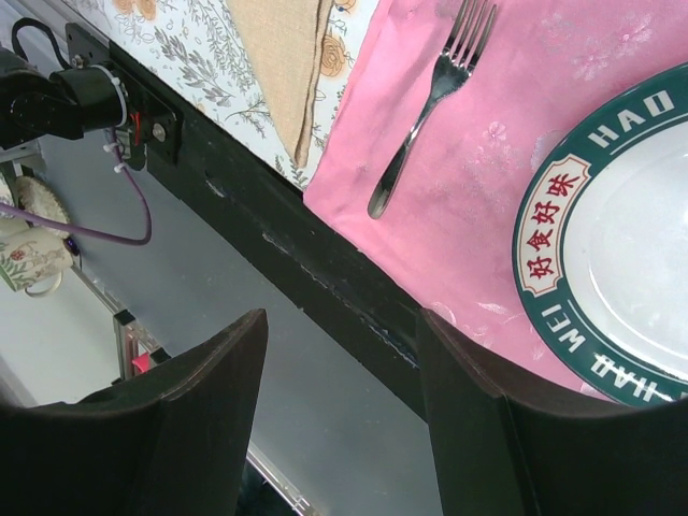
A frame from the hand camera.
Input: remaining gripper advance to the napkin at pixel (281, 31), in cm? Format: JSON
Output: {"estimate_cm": 24.4}
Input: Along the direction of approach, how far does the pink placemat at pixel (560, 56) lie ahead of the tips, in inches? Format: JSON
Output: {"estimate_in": 5.3}
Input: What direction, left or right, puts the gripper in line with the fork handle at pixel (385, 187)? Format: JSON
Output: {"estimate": "right"}
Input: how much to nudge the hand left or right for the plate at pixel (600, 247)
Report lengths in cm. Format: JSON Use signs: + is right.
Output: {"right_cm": 14.7}
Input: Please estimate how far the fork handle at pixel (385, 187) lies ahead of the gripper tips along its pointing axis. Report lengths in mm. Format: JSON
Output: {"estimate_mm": 161}
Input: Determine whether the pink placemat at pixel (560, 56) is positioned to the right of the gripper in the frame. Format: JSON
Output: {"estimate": true}
